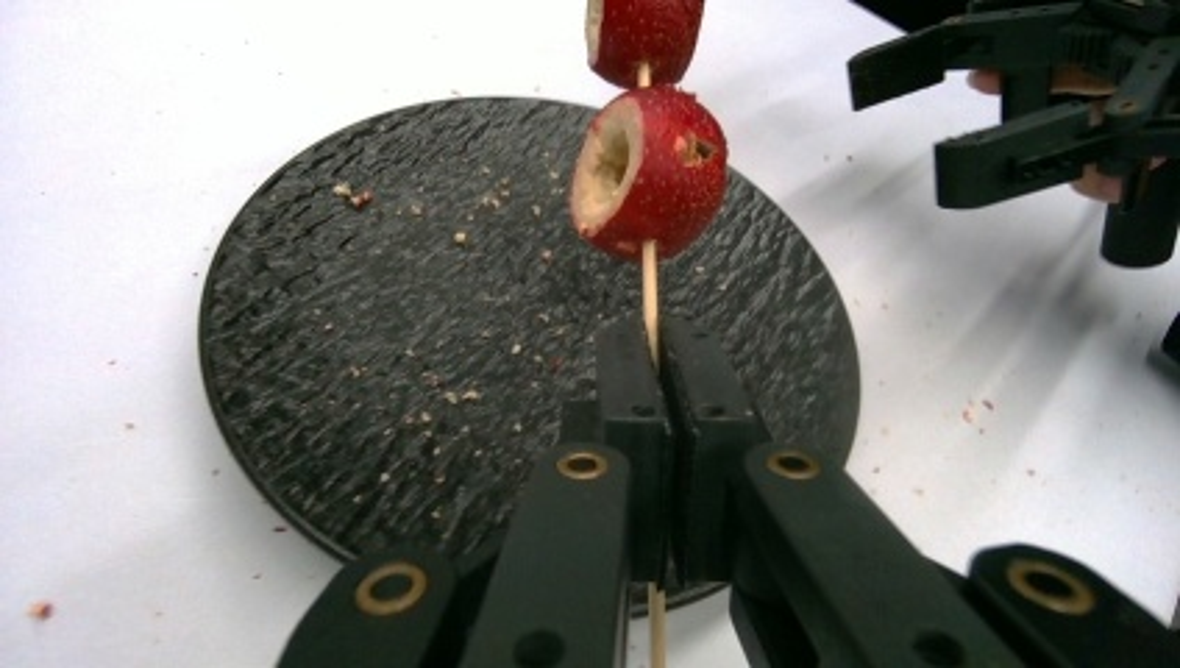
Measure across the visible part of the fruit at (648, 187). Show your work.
Real size ≈ 2.2 cm
Endpoints: (648, 90), (648, 240)
Size in pixels = 240 - 90 = 150 px
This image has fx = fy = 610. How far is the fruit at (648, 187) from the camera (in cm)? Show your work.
Distance from the camera = focal length * real size / size in pixels = 610 * 2.2 / 150 = 8.9 cm
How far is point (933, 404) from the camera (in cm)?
23.0
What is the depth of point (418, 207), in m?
0.222
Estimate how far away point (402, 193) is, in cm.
22.3
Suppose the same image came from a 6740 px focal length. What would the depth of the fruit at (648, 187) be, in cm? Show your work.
Distance from the camera = focal length * real size / size in pixels = 6740 * 2.2 / 150 = 98.9 cm
